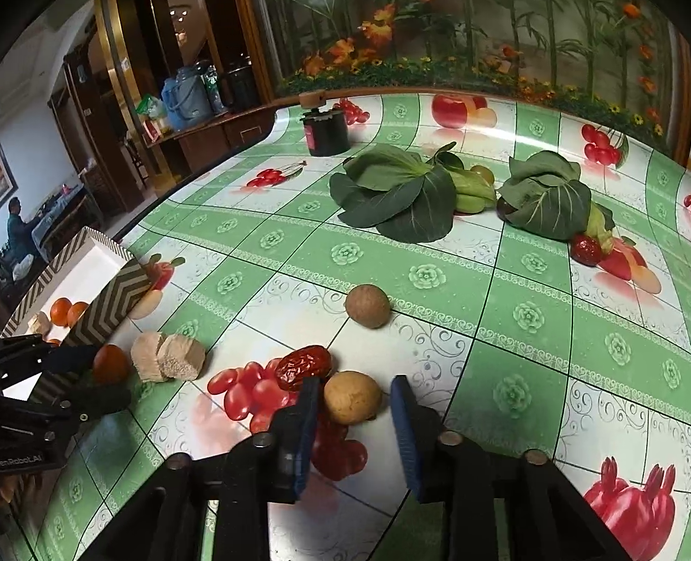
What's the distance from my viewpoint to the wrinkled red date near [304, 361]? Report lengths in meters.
about 0.126 meters
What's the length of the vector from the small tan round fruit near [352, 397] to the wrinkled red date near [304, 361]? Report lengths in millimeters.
about 31 millimeters
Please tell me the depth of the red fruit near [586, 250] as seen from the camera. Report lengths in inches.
about 6.1 inches
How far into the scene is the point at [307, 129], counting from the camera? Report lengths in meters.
about 0.338 meters
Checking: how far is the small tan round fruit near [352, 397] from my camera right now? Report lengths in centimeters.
about 10.5 centimeters
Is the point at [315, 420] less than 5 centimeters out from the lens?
nope
